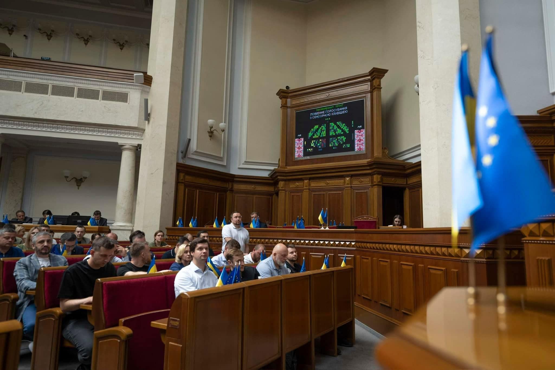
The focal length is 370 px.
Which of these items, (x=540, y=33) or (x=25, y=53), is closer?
(x=540, y=33)

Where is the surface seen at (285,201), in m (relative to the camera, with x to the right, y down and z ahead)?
(0.24, 0.50, 11.23)

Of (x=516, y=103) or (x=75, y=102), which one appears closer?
(x=516, y=103)

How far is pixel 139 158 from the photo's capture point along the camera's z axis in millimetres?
12461

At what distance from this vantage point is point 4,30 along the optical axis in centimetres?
1322

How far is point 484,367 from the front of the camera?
2.10ft

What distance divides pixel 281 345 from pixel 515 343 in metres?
2.79

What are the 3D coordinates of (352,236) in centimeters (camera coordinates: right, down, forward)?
(130, 90, 647)

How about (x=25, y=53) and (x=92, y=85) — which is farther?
(x=25, y=53)

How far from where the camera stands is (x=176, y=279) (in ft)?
10.5

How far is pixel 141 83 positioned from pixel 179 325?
8.41 meters

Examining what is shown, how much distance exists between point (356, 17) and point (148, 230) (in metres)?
9.53

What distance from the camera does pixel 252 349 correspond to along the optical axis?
2.92 metres

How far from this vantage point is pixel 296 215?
36.3 ft

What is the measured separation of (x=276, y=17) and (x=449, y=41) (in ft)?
27.7

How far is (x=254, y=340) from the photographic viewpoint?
2.95 meters

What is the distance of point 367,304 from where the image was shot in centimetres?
562

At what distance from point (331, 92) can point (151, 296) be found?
356 inches

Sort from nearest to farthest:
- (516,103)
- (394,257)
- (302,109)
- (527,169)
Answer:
(527,169), (394,257), (516,103), (302,109)

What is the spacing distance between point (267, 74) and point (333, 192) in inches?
196

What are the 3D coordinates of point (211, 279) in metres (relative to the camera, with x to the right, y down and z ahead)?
(-0.62, 0.89, 3.51)

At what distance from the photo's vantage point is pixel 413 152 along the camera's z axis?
31.4 ft

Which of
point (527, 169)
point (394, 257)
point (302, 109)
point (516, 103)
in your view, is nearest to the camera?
point (527, 169)
